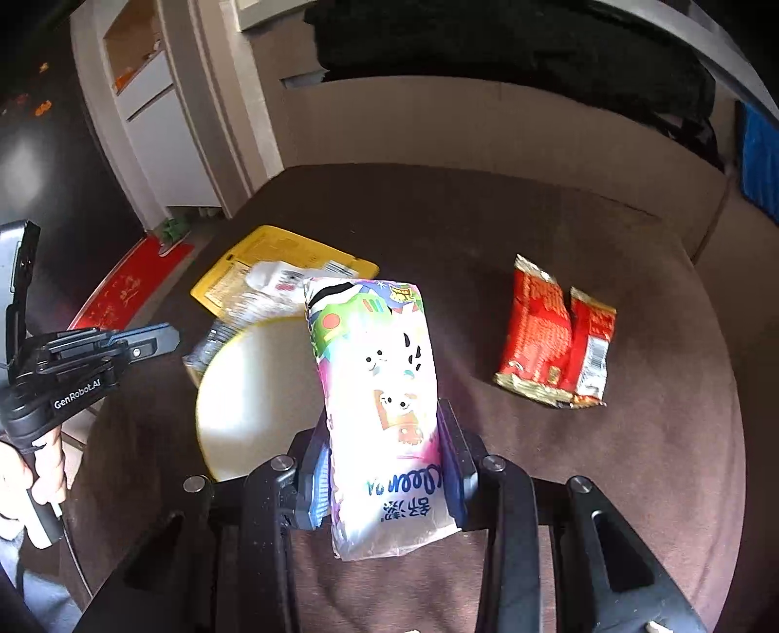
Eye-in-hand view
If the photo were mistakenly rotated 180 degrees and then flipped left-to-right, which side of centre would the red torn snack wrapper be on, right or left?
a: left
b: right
b
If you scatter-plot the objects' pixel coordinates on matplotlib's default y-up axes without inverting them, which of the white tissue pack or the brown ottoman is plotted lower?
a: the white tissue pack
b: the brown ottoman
b
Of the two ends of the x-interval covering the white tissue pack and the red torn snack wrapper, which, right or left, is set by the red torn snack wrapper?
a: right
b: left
a
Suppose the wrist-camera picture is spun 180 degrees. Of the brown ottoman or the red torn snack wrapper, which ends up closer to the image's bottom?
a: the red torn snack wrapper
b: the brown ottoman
b
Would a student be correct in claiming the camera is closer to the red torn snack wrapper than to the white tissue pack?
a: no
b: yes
a
